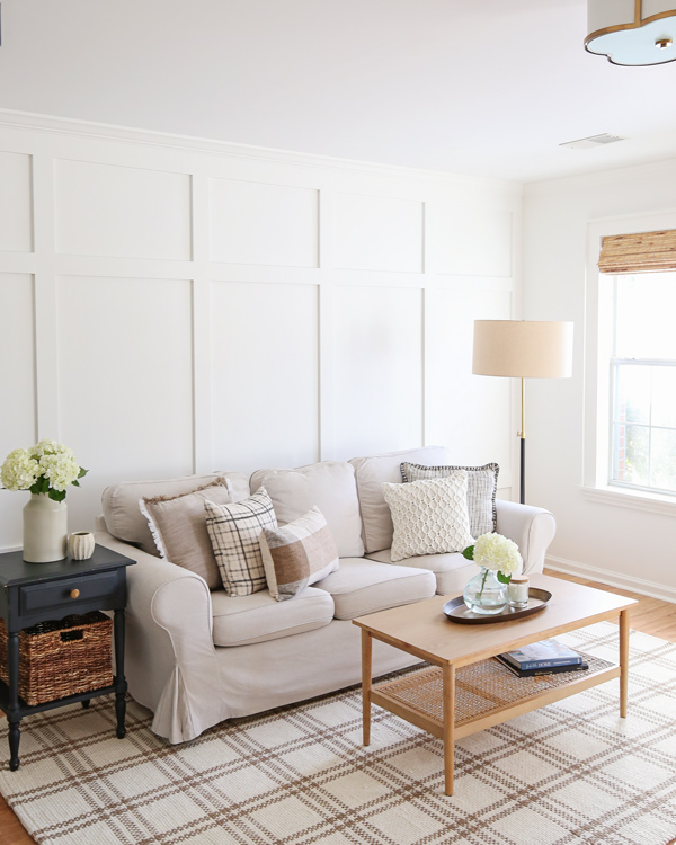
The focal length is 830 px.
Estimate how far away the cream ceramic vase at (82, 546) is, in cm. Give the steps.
Edges: (81, 531), (81, 560)
Actual size: about 11.4 cm
Apparent size = 560 - 531 = 29 px
Distance = focal length * actual size / apparent size = 830 * 11.4 / 29 = 326.3 cm
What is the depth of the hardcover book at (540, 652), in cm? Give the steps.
Edges: (503, 659), (576, 651)
Actual size: about 28.9 cm
Apparent size = sqrt((576 - 503)^2 + (659 - 651)^2) = 73 px
Distance = focal length * actual size / apparent size = 830 * 28.9 / 73 = 328.6 cm
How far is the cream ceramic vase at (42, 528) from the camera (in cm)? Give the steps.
Edges: (45, 494), (45, 563)
Actual size: about 26.4 cm
Apparent size = 563 - 494 = 69 px
Distance = focal length * actual size / apparent size = 830 * 26.4 / 69 = 317.6 cm
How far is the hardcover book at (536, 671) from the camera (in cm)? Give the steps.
Edges: (495, 658), (588, 667)
Actual size: about 36.5 cm
Apparent size = sqrt((588 - 495)^2 + (667 - 658)^2) = 93 px
Distance = focal length * actual size / apparent size = 830 * 36.5 / 93 = 325.8 cm
